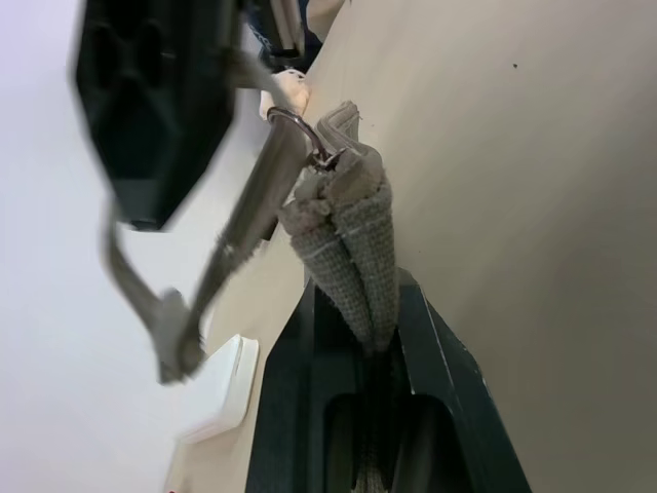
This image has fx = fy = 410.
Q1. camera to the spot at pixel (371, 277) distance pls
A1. approx. 6.3 cm

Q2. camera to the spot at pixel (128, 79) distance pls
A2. approx. 7.5 cm

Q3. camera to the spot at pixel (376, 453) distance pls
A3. approx. 6.7 cm

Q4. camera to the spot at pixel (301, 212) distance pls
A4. approx. 6.1 cm

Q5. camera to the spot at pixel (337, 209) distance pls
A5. approx. 6.1 cm

